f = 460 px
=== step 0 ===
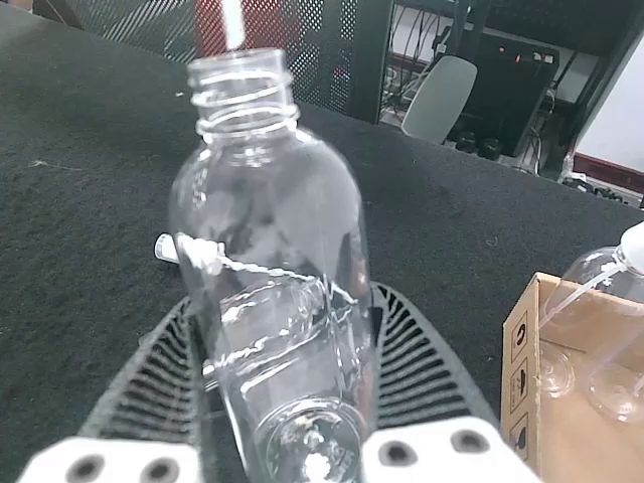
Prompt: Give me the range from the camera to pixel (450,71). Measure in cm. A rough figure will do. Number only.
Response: 83

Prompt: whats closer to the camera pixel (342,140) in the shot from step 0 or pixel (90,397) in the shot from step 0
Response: pixel (90,397) in the shot from step 0

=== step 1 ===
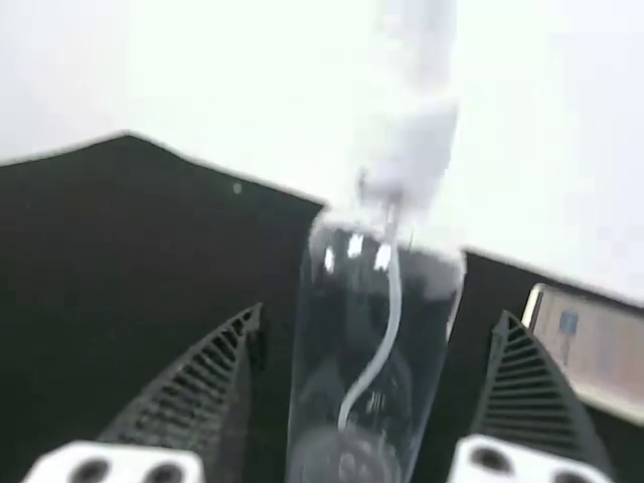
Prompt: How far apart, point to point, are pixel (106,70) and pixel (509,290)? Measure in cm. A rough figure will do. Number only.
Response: 45

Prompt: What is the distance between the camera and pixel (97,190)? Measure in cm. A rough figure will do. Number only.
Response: 33

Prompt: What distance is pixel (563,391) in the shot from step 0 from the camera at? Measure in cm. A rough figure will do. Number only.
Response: 27

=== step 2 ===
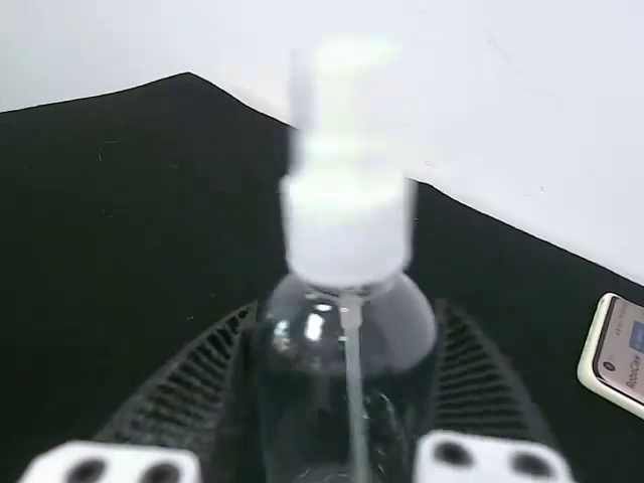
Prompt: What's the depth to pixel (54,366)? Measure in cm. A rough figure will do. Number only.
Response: 18

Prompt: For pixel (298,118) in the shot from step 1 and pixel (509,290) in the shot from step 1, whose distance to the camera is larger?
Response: pixel (298,118) in the shot from step 1

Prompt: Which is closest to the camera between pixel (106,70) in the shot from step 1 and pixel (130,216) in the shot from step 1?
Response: pixel (130,216) in the shot from step 1

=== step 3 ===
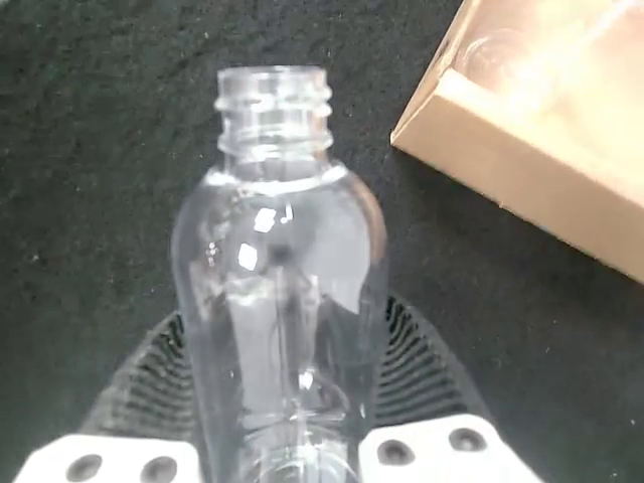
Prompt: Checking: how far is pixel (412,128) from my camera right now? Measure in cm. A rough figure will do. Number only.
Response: 17

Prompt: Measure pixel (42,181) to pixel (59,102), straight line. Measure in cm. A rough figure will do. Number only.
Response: 3

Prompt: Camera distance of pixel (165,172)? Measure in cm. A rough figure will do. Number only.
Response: 17

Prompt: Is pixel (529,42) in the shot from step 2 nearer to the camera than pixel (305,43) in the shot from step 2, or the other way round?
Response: pixel (529,42) in the shot from step 2

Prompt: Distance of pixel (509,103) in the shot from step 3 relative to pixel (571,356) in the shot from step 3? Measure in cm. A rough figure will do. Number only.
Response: 11

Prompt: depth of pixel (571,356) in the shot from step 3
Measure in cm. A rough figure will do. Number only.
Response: 18

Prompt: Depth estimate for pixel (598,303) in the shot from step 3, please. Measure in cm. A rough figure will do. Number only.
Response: 19

